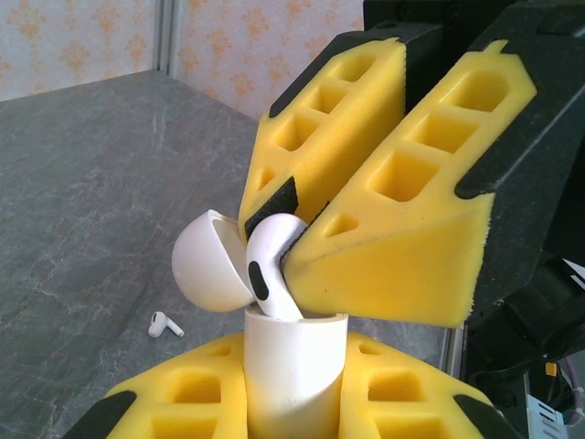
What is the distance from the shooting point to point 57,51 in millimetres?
597

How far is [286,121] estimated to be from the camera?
9.3cm

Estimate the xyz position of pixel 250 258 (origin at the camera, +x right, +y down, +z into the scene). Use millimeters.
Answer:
(-7, 7, 71)

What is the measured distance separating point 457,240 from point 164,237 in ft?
1.33

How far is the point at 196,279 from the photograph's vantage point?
68mm

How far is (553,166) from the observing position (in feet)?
0.21

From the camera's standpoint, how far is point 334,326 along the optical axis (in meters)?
0.07

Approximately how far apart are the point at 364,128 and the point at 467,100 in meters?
0.02

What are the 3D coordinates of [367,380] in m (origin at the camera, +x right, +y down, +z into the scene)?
(0.015, 0.030, 0.067)

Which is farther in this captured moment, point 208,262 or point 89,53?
point 89,53

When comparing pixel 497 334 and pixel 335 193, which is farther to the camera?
pixel 497 334

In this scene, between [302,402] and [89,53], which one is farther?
[89,53]

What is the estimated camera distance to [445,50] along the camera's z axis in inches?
4.04

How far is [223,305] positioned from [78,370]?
0.956ft

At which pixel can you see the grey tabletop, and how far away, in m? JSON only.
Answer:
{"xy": [82, 183], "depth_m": 0.452}

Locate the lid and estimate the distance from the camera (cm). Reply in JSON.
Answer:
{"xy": [209, 273], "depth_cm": 6.7}

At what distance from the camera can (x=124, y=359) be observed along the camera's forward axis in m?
0.31

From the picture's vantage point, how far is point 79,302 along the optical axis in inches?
13.15

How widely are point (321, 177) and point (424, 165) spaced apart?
0.088ft
